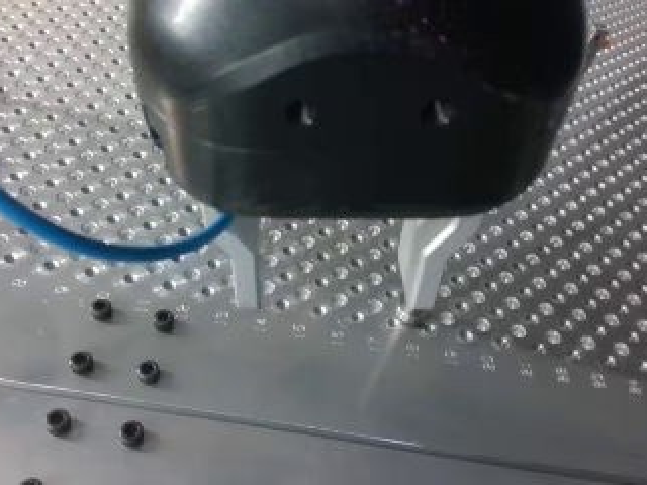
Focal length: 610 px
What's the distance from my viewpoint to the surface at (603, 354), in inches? 13.7 in
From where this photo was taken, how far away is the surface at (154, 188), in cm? 36.4 cm
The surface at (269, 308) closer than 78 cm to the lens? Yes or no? Yes
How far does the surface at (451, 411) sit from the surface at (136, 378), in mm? 150 mm
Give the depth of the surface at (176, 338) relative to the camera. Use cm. 29.5 cm
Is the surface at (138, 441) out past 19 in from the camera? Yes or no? No
